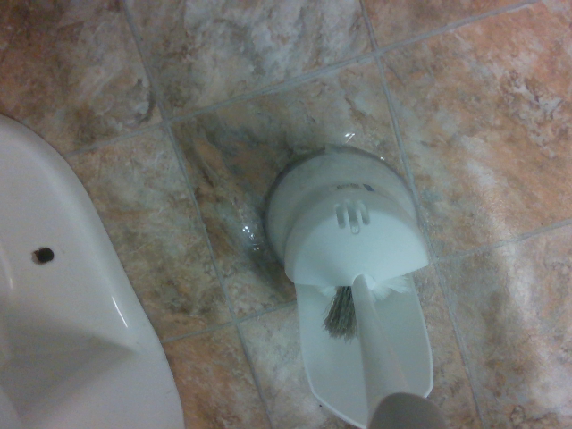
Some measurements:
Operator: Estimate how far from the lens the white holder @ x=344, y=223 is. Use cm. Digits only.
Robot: 33.2
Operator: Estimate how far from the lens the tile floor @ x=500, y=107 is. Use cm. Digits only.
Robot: 47.4
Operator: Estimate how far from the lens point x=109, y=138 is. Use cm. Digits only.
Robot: 49.0
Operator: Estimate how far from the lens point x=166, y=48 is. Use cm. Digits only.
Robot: 47.4
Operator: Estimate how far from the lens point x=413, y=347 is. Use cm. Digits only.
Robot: 38.5
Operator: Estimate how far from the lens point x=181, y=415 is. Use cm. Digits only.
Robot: 53.3
